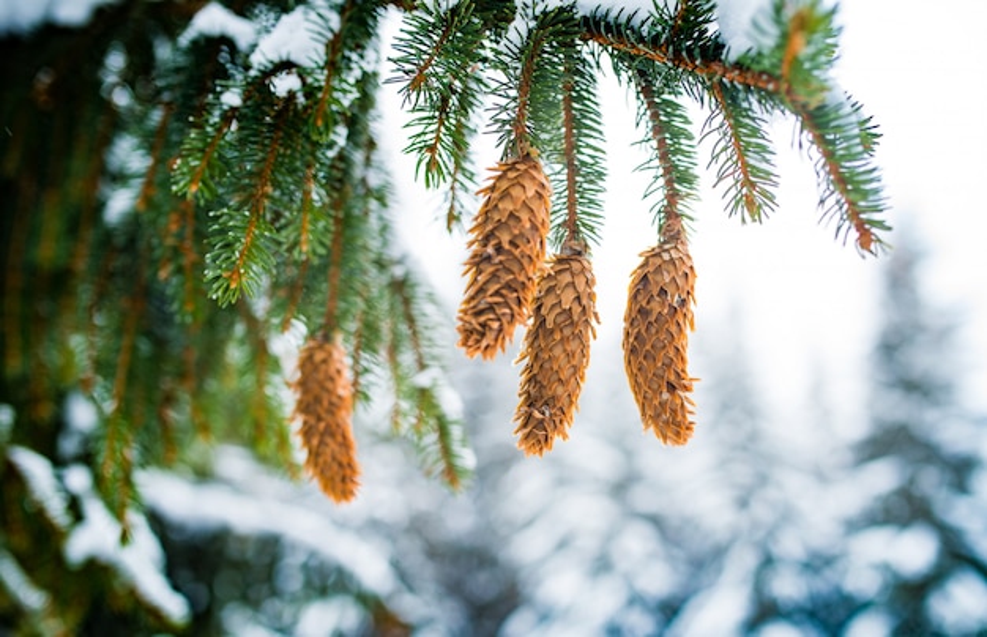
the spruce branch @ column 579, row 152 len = 12 cm
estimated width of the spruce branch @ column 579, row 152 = 3 cm
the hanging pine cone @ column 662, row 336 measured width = 3 cm
